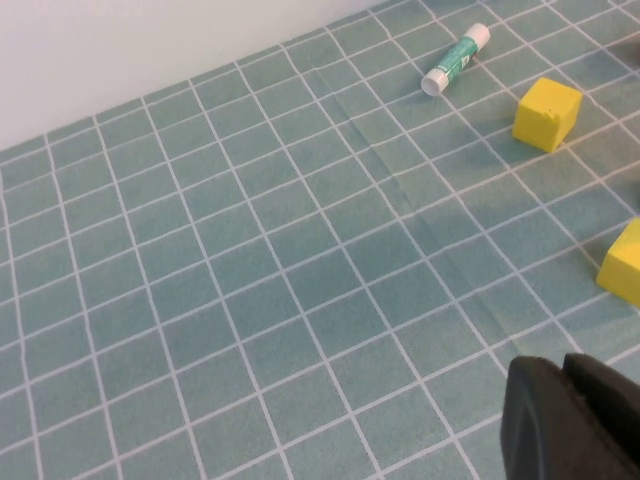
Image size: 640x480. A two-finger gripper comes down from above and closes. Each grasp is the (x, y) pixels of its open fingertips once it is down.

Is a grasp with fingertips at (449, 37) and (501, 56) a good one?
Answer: Yes

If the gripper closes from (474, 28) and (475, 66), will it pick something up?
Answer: No

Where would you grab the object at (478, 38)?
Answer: [[439, 57], [477, 71]]

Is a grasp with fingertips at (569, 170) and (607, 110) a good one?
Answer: No

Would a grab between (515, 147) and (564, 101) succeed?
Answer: Yes

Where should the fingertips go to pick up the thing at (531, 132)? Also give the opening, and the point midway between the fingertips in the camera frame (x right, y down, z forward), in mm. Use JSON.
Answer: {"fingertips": [[512, 112], [580, 139]], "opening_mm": 58, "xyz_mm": [175, -95, 481]}

